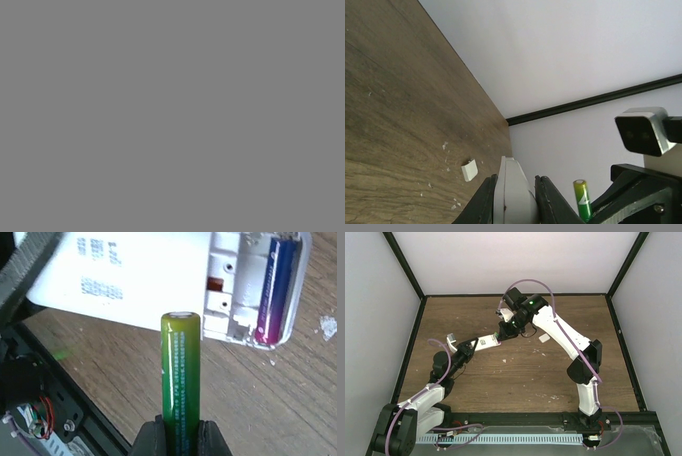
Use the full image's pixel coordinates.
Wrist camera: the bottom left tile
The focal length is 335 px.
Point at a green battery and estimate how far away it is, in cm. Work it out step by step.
Pixel: (180, 385)
Edges: (162, 391), (199, 391)
Size in the image = 199 - 162 = 37 px
Real size ≈ 1.0 cm
Depth = focal length × real size / size in the image = 335 × 1.0 / 37 = 9.1 cm
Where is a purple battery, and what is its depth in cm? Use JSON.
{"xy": [274, 291], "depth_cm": 12.6}
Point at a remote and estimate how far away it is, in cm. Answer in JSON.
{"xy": [142, 265], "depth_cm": 13.4}
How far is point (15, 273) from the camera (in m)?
0.145
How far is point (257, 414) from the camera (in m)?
0.317
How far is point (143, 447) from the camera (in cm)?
7.9
